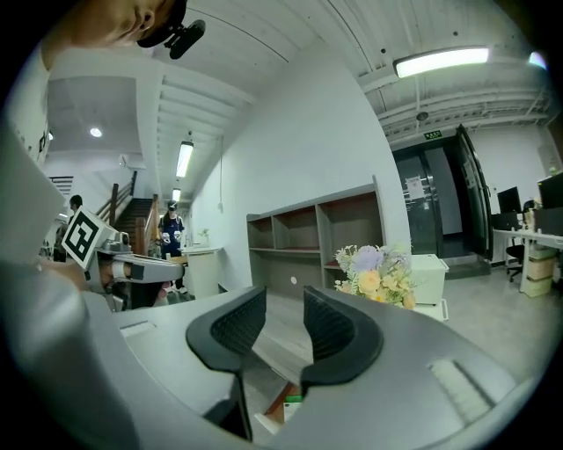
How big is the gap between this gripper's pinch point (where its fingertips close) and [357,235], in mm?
541

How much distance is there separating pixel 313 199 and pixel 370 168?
317mm

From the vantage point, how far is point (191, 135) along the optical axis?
1.71 meters

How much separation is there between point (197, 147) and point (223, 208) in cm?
150.2

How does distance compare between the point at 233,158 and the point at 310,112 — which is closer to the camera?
the point at 310,112

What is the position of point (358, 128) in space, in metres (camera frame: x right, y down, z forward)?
(0.365, -0.455, 0.512)

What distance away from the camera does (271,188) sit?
0.98 m

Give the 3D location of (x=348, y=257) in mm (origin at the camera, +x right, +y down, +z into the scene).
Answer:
(177, 94, 330)

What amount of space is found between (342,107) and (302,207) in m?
0.61

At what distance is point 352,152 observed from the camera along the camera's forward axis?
1.798ft

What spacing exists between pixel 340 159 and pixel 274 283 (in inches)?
36.40

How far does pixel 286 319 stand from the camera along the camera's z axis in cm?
55.2

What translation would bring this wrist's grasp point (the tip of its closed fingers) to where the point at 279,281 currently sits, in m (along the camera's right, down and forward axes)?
(-0.021, 0.376, 0.797)

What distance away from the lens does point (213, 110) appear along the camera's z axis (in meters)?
1.36

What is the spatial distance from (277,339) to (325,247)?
1.400 feet

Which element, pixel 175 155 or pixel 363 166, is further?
pixel 175 155

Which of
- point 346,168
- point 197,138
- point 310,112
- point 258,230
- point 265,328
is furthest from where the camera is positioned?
point 197,138

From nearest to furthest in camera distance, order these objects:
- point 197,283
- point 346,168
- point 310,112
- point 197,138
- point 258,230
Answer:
point 346,168, point 310,112, point 258,230, point 197,283, point 197,138

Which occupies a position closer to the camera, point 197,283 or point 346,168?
point 346,168

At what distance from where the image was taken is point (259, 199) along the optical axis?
1087mm

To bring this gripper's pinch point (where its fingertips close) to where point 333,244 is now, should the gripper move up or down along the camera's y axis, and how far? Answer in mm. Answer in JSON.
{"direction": "down", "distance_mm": 56}

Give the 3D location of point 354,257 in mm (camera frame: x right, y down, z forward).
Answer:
(154, 76, 263)

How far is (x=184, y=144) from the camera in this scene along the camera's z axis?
145.8 cm

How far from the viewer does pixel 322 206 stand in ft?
1.89

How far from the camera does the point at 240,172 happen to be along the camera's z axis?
1.35 m

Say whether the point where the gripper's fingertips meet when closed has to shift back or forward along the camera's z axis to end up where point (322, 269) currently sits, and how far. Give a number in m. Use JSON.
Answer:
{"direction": "forward", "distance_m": 0.425}

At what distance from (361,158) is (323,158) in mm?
205
